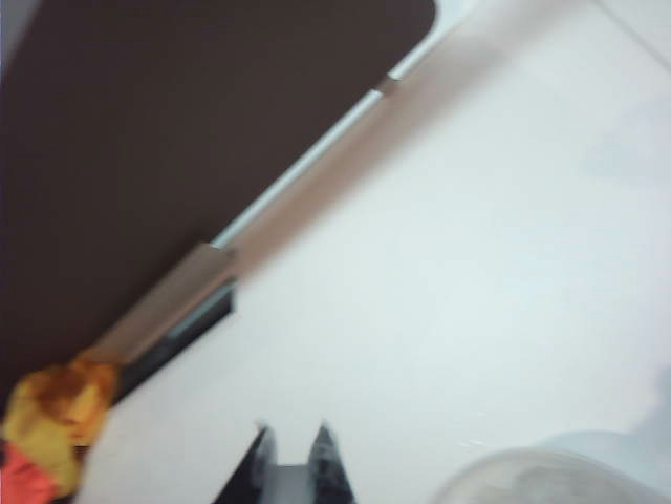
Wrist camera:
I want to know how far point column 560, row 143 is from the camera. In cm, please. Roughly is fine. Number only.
38

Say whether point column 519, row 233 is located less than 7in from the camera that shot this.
no

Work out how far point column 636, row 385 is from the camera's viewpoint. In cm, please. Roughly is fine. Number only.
28

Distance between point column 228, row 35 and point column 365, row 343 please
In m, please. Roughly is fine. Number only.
0.34

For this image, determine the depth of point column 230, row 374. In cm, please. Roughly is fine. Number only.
60

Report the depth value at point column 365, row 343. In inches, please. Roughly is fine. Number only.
18

